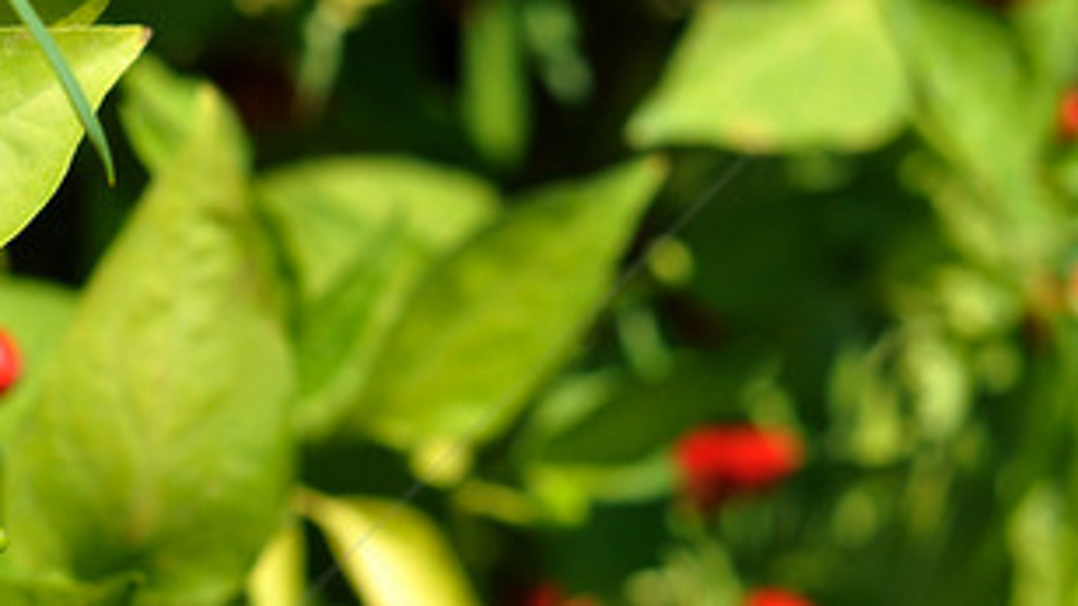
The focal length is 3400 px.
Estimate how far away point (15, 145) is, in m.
0.304
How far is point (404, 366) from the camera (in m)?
0.431
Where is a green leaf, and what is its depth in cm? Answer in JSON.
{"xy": [166, 394], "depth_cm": 36.6}
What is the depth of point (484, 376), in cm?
42.8
